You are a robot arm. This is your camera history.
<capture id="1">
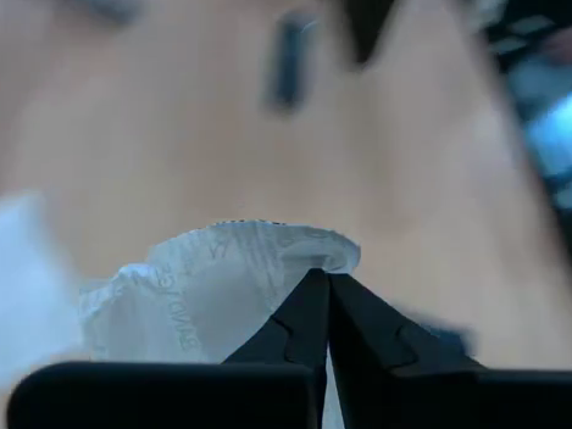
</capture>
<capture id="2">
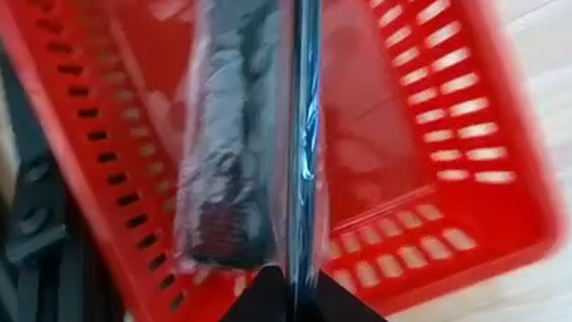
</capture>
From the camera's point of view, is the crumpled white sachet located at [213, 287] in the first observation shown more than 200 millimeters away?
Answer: nope
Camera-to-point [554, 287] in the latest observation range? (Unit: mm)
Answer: It's 184 millimeters away.
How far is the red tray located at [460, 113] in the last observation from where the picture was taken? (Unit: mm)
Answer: The red tray located at [460, 113] in the last observation sits about 143 millimeters away.
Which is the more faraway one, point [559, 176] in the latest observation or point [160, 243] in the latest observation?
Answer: My answer is point [559, 176] in the latest observation.
